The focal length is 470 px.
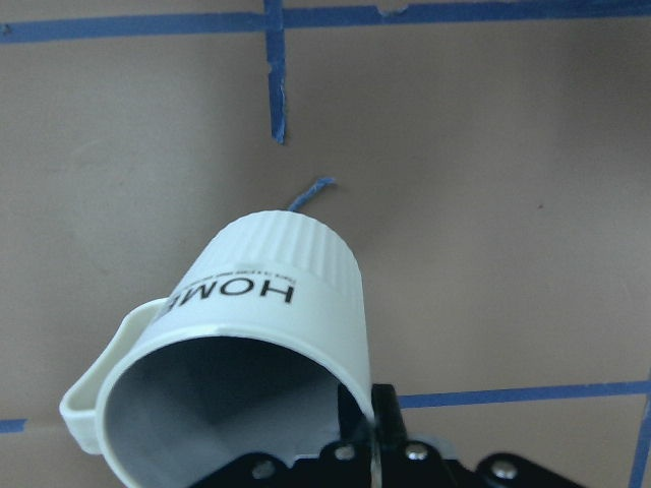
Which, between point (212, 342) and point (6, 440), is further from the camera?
point (6, 440)

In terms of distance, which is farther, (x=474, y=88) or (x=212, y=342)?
(x=474, y=88)

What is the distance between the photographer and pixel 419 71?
257 millimetres

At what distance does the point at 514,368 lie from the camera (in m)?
0.312

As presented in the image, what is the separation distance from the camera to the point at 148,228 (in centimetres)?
27.5

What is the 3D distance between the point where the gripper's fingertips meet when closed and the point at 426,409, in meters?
0.176

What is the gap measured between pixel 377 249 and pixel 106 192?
0.526 feet

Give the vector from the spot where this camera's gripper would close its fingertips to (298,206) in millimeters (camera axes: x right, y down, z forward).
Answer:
(-30, -80, 113)

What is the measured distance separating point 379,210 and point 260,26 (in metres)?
0.119

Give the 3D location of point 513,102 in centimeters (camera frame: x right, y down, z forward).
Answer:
(10.3, -8.0, 26.3)

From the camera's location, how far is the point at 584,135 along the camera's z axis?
0.270 meters

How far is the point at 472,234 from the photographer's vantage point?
28.5 centimetres

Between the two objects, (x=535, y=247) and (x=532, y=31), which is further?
(x=535, y=247)

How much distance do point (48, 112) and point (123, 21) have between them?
6.4cm

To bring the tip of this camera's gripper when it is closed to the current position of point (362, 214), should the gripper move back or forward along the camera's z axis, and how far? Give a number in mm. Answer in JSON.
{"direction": "forward", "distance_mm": 118}

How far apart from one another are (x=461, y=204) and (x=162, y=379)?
191mm

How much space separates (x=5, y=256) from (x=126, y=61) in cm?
13.6

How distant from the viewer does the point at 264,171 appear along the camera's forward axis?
26.9 centimetres

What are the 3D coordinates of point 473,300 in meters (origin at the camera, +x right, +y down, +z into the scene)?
(0.091, 0.034, 0.297)

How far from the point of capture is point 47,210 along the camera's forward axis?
0.886 feet

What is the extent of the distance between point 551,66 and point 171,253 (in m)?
0.240

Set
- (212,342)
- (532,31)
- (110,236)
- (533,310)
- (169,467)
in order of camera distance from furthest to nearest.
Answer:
(533,310) → (110,236) → (532,31) → (212,342) → (169,467)

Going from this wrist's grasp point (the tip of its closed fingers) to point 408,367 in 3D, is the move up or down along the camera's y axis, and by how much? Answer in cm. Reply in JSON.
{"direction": "down", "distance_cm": 2.2}

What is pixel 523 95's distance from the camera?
0.263 m

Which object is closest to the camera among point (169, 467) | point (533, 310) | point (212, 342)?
point (169, 467)

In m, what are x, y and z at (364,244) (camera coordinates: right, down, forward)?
(0.022, -0.001, 0.283)

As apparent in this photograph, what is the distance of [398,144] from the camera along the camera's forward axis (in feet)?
0.877
